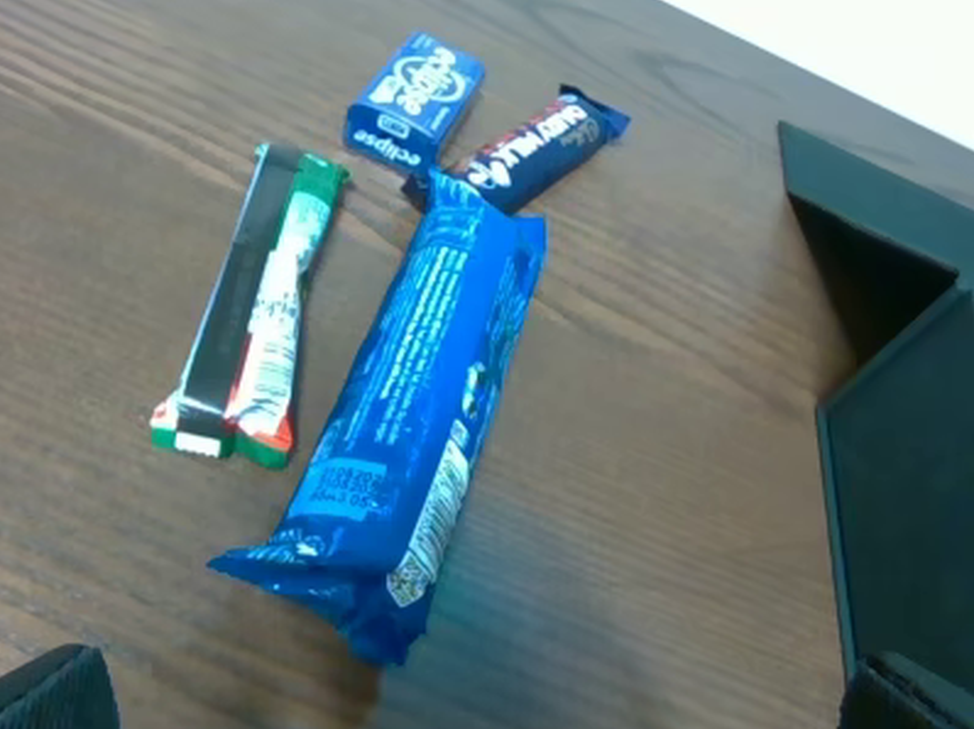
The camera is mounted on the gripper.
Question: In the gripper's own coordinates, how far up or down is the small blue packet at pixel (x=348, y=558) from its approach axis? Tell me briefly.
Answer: Shift 4.1 centimetres down.

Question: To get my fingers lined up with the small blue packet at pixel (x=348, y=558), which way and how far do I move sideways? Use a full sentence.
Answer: The side-to-side move that centers the gripper on the small blue packet at pixel (x=348, y=558) is 2.8 centimetres to the left.

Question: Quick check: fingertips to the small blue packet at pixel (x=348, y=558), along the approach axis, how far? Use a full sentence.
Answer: For the fingertips to be even with the small blue packet at pixel (x=348, y=558), the arm must advance 8.1 centimetres.

